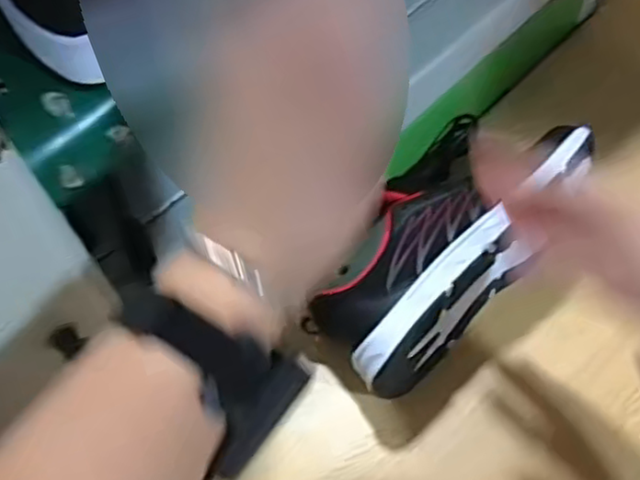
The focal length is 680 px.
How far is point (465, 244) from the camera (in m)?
0.473
